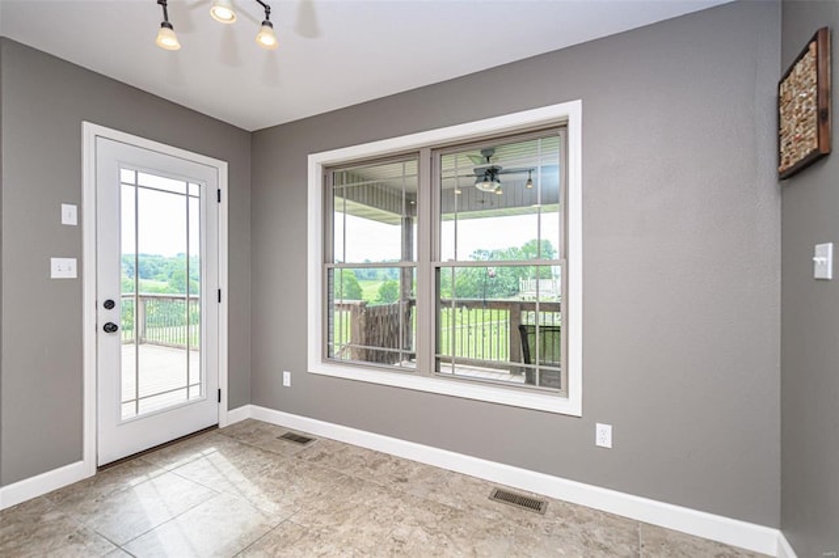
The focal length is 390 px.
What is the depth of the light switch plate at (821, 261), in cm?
142.8
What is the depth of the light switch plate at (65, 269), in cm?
240.6
